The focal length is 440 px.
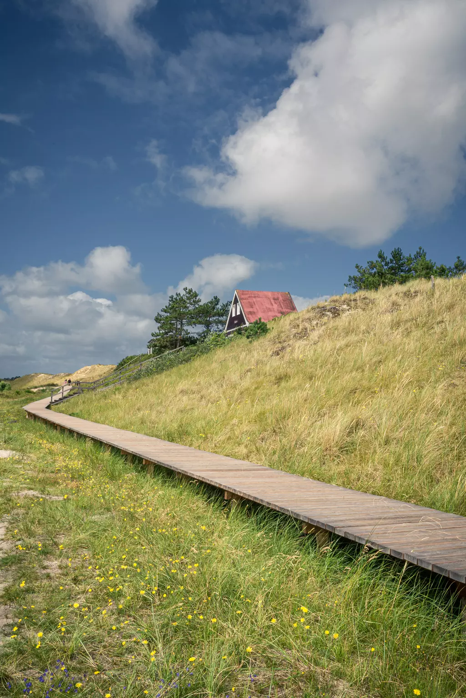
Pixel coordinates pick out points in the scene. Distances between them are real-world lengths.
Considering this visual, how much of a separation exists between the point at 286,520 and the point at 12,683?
2.57m

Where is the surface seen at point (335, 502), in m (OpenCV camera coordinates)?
(0.92, 1.37, 3.94)

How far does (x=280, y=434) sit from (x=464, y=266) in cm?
3479

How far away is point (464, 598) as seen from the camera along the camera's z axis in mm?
2609

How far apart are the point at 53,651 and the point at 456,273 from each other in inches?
1466

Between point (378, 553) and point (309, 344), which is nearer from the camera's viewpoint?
point (378, 553)

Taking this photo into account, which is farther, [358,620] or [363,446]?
[363,446]

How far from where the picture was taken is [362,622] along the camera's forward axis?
262cm

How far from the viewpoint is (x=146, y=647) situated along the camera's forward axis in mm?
2463

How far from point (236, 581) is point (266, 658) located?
1.99 ft

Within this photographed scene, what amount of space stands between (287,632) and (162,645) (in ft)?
2.36

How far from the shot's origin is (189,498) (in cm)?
488

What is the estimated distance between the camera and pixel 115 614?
288cm

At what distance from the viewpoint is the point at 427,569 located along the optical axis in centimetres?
262

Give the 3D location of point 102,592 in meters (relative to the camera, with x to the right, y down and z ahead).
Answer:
(-0.94, 1.75, 3.17)

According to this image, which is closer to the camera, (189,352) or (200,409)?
(200,409)

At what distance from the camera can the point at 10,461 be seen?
7.86 metres

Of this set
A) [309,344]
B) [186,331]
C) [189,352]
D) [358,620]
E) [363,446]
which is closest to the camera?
[358,620]

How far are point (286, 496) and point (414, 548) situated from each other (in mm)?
1394

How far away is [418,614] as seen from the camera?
106 inches

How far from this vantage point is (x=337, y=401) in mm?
7668

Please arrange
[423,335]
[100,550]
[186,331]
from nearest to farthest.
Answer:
[100,550], [423,335], [186,331]

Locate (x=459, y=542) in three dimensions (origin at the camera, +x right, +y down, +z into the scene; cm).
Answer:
(156, 133, 304)
